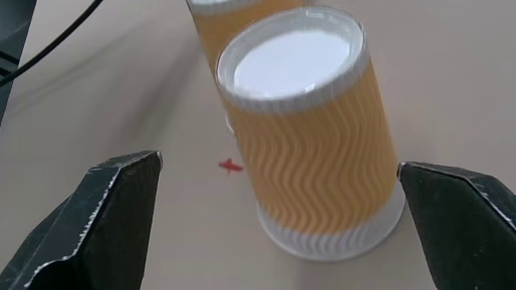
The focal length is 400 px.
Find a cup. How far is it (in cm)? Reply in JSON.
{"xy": [298, 83], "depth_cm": 12.6}
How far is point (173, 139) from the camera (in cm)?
25.4
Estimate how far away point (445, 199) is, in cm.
8.2
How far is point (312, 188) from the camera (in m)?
0.145
